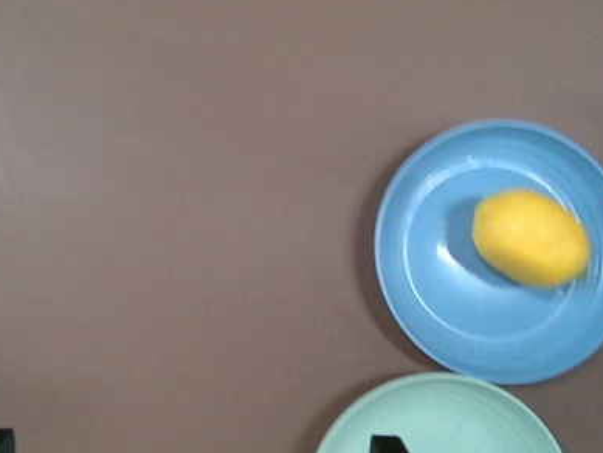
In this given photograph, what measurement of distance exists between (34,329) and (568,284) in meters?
0.41

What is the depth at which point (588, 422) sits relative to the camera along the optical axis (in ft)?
1.61

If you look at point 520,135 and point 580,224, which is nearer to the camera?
point 580,224

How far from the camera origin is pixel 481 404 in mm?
469

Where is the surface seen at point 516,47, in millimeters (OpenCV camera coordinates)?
(174, -146, 514)

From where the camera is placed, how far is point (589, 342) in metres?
0.48

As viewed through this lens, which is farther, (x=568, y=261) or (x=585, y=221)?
(x=585, y=221)

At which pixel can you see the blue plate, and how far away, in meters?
(414, 276), 0.475 meters

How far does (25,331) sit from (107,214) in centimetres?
11.0

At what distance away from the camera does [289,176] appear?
1.572 feet

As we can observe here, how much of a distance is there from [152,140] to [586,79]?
0.36 metres

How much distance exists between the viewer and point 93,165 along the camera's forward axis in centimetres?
45.9

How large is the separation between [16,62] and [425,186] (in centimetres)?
33.9

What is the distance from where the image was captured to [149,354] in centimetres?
45.1

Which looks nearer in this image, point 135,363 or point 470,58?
point 135,363

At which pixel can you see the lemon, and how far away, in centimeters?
(529,236), 43.8 centimeters

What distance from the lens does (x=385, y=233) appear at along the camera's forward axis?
0.47m

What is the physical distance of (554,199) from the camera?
500mm

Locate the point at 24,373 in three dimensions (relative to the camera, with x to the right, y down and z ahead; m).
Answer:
(-0.213, 0.113, 0.437)
